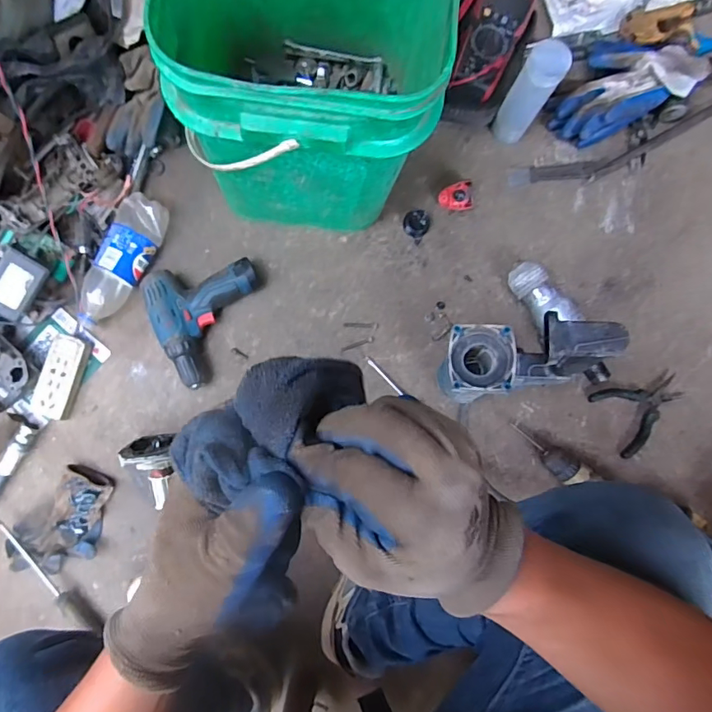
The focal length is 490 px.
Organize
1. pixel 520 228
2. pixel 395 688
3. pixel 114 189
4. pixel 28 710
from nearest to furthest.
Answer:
pixel 28 710 → pixel 395 688 → pixel 114 189 → pixel 520 228

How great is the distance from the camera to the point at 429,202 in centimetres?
84.9

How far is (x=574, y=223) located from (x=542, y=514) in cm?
61.2

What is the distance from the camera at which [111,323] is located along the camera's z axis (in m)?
0.761

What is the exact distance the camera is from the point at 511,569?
253 mm

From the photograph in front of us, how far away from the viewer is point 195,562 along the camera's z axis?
223mm

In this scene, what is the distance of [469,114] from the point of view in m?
0.861

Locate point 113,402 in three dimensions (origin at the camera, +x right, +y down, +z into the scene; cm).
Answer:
(-39.4, 7.7, 75.0)

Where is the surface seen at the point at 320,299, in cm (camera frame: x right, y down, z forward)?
(-6.2, -8.6, 80.4)

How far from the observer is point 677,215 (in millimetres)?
901

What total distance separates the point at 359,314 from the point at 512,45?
48.8 centimetres

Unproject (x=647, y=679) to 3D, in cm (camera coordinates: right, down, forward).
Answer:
(16.9, 19.0, 28.2)

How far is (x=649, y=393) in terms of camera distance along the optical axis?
32.63 inches

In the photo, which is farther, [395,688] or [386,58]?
[386,58]

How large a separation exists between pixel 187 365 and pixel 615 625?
2.050 ft

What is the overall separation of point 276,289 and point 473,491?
637 mm

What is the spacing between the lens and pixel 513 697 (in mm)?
382

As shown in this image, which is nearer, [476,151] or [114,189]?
[114,189]

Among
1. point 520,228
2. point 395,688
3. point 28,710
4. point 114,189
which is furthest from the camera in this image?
point 520,228

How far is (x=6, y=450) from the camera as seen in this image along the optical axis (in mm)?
696

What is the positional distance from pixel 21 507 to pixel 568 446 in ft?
2.876

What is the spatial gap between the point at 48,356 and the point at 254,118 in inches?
18.82

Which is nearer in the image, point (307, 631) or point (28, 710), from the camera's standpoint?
point (28, 710)
